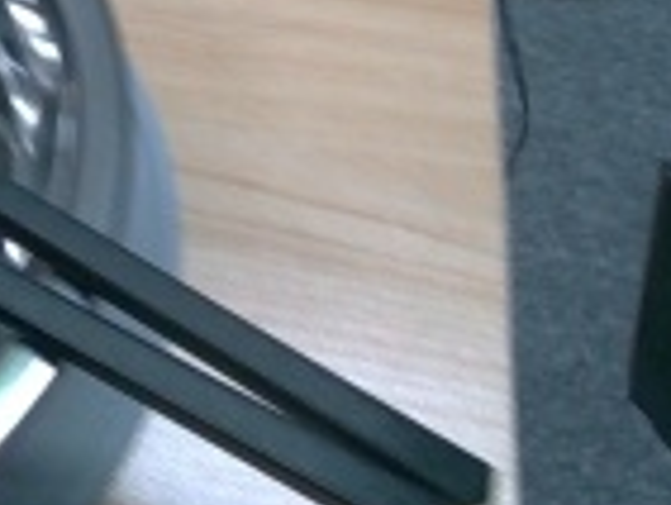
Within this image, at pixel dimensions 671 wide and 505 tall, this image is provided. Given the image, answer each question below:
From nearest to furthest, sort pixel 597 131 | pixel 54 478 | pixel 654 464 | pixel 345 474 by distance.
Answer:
1. pixel 345 474
2. pixel 54 478
3. pixel 654 464
4. pixel 597 131

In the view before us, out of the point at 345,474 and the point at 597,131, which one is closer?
the point at 345,474

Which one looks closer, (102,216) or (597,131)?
(102,216)

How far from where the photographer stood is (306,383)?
0.12 meters

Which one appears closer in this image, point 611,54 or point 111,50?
point 111,50

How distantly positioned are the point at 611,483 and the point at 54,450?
0.80 metres

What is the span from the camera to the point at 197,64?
20.0 cm

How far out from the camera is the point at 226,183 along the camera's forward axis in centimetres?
19.1

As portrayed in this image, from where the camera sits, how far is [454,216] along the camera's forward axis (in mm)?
202

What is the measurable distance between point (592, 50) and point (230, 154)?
0.95 meters

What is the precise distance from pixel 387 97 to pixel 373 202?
2.4cm

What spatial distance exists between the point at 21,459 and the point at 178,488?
2.6 cm

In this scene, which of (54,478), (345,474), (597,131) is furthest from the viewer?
(597,131)

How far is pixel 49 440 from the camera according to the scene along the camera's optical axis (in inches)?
6.32

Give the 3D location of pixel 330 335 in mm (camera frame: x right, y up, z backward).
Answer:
(-2, -14, -185)

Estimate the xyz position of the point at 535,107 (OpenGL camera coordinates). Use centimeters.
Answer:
(18.7, 14.2, -104.0)

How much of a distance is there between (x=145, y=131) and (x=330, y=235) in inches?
1.53

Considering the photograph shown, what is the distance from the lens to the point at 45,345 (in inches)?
4.67

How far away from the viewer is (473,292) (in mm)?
197

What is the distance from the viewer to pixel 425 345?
190mm

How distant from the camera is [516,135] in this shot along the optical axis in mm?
1020

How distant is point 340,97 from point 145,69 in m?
0.04

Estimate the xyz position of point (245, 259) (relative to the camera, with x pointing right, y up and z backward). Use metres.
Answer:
(-0.017, -0.001, -0.186)
